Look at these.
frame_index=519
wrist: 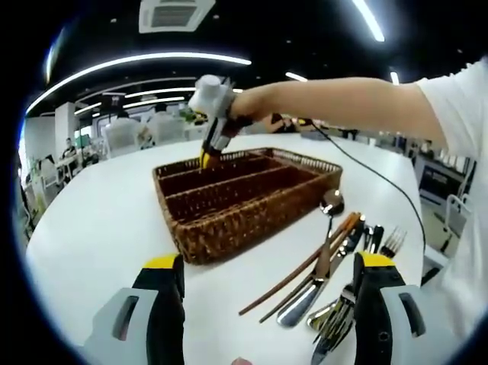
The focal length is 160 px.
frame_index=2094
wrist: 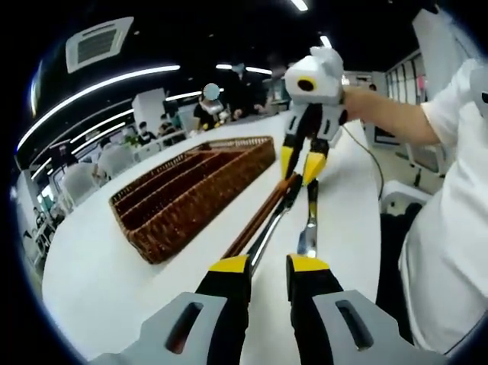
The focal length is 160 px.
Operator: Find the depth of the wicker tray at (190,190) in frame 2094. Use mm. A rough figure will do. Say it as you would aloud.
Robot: One hundred eighty-four millimetres
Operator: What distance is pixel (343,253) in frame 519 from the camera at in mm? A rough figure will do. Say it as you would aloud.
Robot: One hundred sixty-five millimetres
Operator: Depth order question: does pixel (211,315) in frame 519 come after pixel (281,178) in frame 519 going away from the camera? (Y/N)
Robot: N
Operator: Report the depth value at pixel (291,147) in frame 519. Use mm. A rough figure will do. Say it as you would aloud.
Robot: Seven hundred sixty-two millimetres
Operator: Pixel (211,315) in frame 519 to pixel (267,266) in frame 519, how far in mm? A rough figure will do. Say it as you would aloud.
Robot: Seventy-seven millimetres
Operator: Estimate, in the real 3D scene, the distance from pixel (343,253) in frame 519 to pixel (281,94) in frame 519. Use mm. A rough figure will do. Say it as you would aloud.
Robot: Two hundred sixty-five millimetres
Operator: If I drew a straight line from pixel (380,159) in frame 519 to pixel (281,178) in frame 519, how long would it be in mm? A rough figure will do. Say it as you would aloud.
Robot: Eight hundred four millimetres
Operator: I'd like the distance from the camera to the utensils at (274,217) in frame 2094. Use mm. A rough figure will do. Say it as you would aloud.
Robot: One hundred ninety-four millimetres
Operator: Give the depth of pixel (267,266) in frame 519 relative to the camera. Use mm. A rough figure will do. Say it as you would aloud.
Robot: One hundred fifty-four millimetres
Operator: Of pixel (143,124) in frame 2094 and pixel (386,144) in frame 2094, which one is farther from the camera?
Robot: Pixel (143,124) in frame 2094
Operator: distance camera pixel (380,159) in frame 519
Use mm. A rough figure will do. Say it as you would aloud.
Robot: Seven hundred fifty-six millimetres
